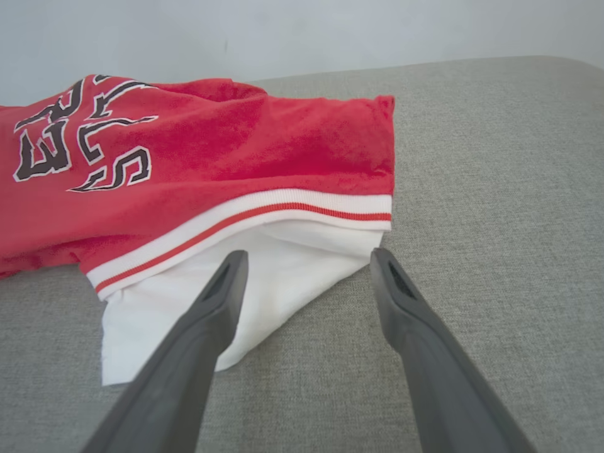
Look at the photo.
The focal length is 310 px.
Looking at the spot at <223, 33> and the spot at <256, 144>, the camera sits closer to the spot at <256, 144>.
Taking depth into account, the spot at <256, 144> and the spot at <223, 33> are 432 millimetres apart.
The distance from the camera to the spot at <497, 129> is 231 millimetres.
